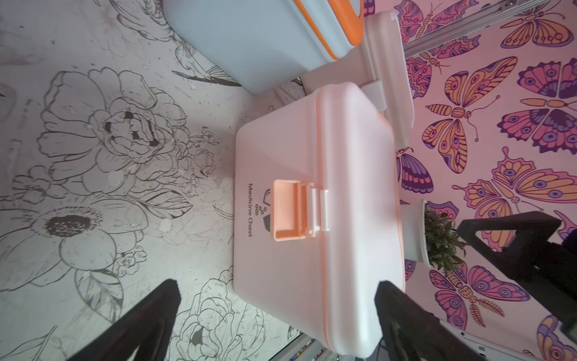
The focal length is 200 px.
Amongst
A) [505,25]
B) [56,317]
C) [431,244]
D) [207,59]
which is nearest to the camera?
[56,317]

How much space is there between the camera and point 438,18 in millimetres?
621

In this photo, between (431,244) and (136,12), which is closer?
(136,12)

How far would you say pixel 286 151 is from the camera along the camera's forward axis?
0.198 metres

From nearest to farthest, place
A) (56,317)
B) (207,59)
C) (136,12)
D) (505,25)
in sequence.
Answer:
1. (56,317)
2. (136,12)
3. (207,59)
4. (505,25)

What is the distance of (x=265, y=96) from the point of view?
31.4 cm

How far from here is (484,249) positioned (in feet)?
0.652

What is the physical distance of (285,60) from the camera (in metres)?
0.221

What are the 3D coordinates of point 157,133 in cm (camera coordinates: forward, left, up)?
(19.5, 11.7, 3.9)

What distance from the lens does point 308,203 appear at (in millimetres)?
167

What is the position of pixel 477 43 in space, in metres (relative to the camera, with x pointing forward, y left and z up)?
(0.615, -0.608, 0.382)

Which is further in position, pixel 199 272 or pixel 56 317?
pixel 199 272

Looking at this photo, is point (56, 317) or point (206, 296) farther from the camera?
point (206, 296)

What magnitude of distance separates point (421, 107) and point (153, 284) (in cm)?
86.4

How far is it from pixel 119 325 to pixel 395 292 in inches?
4.03

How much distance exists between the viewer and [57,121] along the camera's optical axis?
146mm

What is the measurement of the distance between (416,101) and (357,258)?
30.31 inches

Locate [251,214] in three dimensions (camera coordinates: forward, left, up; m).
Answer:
(0.228, 0.031, -0.039)

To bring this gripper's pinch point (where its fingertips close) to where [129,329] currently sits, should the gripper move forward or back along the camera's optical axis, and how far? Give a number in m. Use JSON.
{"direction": "back", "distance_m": 0.035}

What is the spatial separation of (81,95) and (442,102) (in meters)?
0.880

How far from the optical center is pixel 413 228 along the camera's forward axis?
0.510m

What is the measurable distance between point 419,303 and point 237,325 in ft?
2.283

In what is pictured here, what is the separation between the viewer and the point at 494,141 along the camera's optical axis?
1.910ft

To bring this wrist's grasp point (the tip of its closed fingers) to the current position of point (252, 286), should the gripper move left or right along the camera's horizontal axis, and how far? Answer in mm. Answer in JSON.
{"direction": "left", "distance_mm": 29}

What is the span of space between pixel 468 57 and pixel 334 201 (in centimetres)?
80.8

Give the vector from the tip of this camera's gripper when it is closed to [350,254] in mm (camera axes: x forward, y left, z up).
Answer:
(57, -54, -5)

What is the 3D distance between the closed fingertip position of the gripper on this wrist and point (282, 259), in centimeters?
10.2
